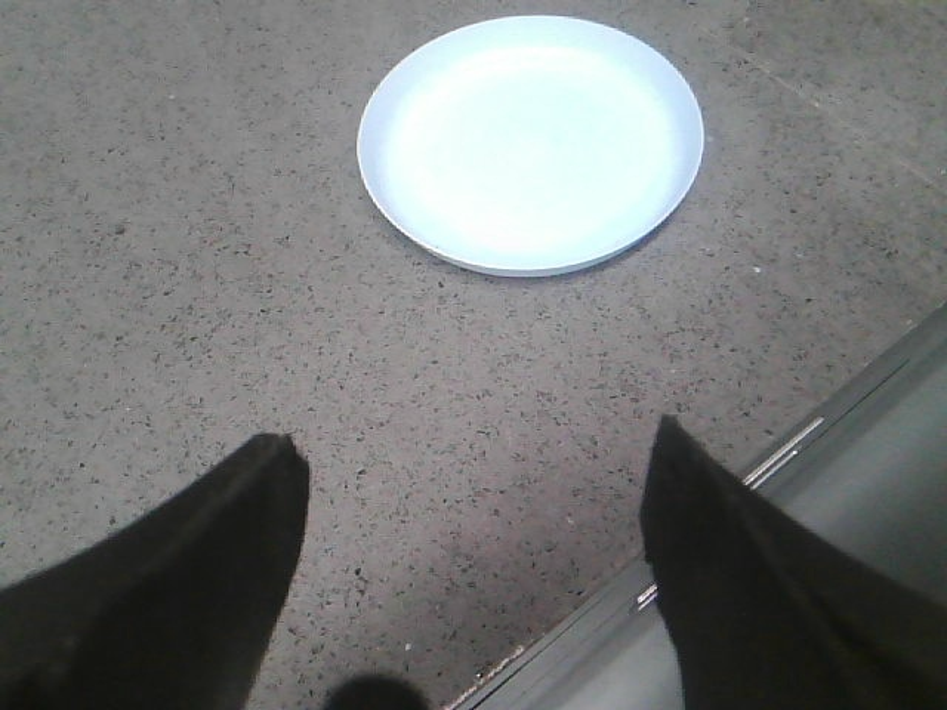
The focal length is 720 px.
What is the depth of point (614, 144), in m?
0.400
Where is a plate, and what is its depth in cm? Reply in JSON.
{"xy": [527, 144], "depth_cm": 40.4}
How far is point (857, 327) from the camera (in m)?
0.337
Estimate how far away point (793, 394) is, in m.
0.323
